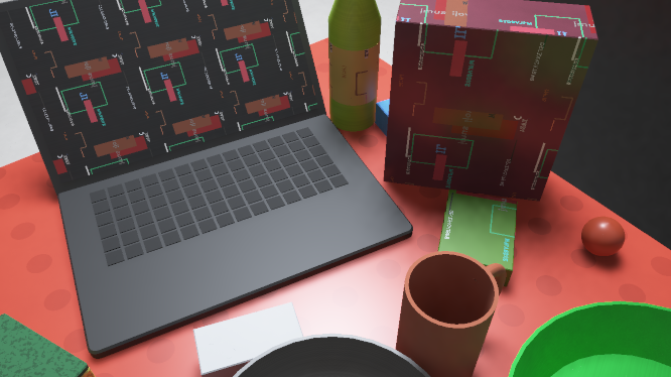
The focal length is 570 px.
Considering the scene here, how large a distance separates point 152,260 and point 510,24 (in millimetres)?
402

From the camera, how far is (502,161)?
598 millimetres

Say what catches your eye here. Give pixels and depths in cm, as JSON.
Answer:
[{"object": "ball", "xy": [602, 236], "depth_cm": 54.7}, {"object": "box", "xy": [483, 91], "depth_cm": 54.3}, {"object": "bottle", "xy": [354, 44], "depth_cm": 63.0}]

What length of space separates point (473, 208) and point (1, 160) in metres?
1.719

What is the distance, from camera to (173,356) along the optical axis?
495 millimetres

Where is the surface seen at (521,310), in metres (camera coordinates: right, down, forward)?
(0.174, 0.115, 0.526)

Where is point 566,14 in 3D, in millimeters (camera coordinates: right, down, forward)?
(210, -158, 517)

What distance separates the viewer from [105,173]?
63.8cm

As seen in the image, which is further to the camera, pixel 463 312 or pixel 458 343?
pixel 463 312

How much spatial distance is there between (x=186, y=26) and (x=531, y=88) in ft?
1.250

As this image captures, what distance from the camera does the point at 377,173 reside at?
66.1cm

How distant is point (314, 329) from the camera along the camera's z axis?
51.4cm

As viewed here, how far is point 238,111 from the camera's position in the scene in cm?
68.2

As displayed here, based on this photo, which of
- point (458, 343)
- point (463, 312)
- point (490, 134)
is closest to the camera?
point (458, 343)

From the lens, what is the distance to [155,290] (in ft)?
1.741

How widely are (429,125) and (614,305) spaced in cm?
24.0

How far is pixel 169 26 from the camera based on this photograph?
639 mm
